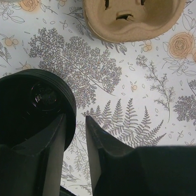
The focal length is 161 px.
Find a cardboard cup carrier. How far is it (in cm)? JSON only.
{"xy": [133, 24], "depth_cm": 17.1}
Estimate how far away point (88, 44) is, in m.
0.248
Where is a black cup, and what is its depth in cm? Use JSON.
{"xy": [18, 111], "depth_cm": 20.3}
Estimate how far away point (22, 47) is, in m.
0.251
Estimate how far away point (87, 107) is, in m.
0.279
